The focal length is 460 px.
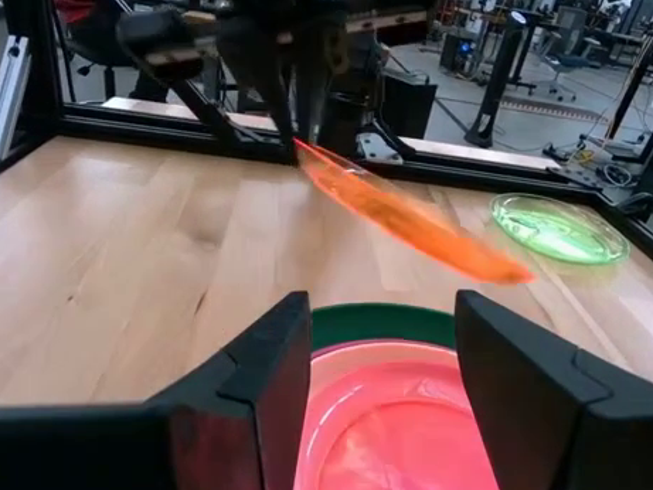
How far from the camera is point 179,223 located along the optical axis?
1.408 ft

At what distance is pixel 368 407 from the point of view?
250mm

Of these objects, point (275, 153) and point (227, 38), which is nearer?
point (227, 38)

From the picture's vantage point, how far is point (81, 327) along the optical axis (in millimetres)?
299

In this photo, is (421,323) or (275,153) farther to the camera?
(275,153)

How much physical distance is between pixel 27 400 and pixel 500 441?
0.258m

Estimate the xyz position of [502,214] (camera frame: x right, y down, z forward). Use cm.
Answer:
(20.9, -3.6, 54.2)

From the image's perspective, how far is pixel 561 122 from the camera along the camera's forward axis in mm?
4488

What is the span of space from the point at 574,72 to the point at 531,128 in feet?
3.968

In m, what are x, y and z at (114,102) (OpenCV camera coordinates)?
(-0.314, -0.211, 0.685)

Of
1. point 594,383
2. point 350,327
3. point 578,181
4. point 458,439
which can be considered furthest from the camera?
point 578,181

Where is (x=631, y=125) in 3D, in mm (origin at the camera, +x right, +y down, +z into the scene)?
(2832, -1113, 4173)

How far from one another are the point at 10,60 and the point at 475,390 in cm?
59.4

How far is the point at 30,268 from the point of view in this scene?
341 mm

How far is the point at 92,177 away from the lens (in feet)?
1.583

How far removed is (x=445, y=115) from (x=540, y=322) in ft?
12.866

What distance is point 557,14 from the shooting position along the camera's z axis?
444.1 centimetres

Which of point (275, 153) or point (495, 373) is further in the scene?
point (275, 153)

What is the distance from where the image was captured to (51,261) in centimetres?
35.3

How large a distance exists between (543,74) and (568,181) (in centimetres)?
482.1

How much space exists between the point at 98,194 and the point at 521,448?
466 mm

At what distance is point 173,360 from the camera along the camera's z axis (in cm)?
28.7

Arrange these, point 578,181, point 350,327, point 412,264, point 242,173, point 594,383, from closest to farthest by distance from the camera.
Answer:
point 594,383, point 350,327, point 412,264, point 242,173, point 578,181
